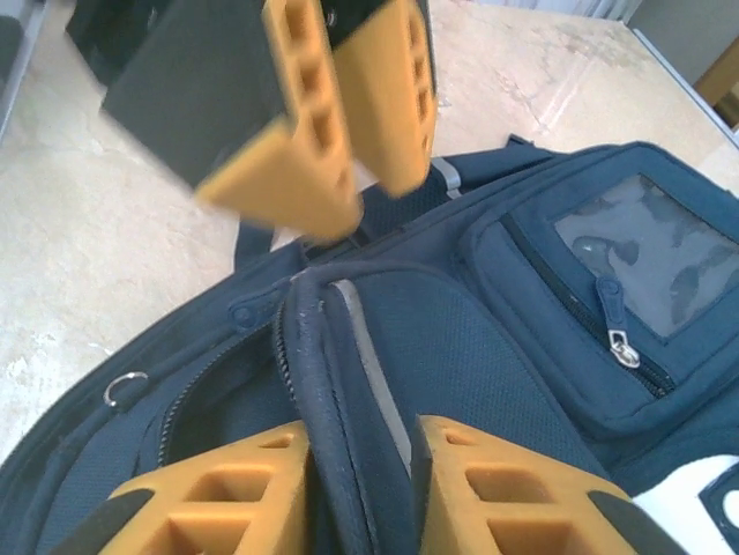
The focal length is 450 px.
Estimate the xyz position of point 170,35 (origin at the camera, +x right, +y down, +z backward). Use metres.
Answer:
(-0.034, -0.041, -0.076)

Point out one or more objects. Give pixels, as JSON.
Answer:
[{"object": "clear window", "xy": [647, 248]}]

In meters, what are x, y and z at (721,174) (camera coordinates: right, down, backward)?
(0.352, -0.103, -0.450)

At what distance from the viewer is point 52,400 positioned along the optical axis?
0.227 m

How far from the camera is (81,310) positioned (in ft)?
0.844

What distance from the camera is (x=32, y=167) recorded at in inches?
12.09

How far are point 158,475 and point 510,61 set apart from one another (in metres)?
0.528

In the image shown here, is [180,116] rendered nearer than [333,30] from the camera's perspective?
Yes

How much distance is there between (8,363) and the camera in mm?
233

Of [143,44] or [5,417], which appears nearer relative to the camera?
[143,44]

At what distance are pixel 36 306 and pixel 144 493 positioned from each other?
0.247 meters

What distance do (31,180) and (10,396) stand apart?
15.3cm

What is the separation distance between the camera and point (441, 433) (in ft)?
0.273

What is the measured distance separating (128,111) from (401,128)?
8.3 centimetres

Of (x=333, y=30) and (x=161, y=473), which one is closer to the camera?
(x=161, y=473)

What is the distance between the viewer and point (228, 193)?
0.281 ft

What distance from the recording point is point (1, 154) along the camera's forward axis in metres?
0.307

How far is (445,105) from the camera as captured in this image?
0.420 metres
